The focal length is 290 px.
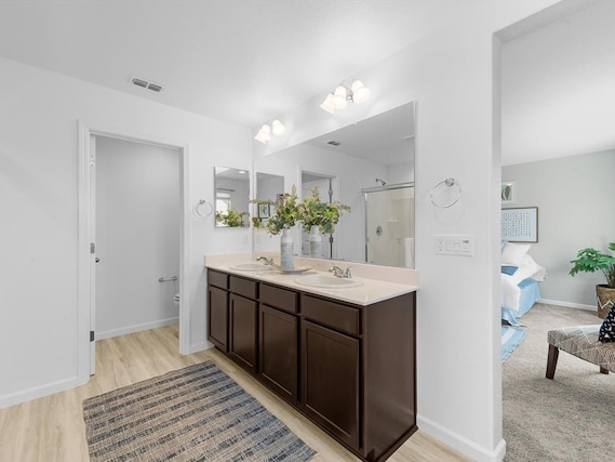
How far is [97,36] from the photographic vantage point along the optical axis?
1795 mm

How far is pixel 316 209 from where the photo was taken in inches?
95.6

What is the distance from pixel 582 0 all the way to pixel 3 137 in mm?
3377

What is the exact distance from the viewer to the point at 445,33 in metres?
1.64

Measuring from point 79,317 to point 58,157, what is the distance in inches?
48.8

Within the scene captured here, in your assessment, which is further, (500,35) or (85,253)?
(85,253)

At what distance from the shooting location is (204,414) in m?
1.89

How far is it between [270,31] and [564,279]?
5403 millimetres

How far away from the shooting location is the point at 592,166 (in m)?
4.17

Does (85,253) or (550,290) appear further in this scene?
(550,290)

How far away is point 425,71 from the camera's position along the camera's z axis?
173 cm

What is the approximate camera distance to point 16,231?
6.84 ft

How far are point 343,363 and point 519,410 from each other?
1.35m

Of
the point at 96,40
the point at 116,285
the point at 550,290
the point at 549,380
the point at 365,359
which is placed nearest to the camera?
the point at 365,359

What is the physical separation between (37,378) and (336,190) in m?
2.63

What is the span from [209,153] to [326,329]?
88.7 inches

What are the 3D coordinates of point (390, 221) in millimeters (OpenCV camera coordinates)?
(577, -67, 1992)

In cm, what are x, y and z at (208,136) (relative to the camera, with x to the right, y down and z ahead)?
(-102, -97, 301)

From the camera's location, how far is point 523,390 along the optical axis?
212 centimetres

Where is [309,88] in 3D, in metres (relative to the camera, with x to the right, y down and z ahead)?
(0.02, -1.18, 2.39)

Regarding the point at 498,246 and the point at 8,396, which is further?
the point at 8,396

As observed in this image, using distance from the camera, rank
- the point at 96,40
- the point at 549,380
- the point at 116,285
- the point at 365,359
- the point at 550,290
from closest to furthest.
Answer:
the point at 365,359 → the point at 96,40 → the point at 549,380 → the point at 116,285 → the point at 550,290

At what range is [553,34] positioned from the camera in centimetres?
173
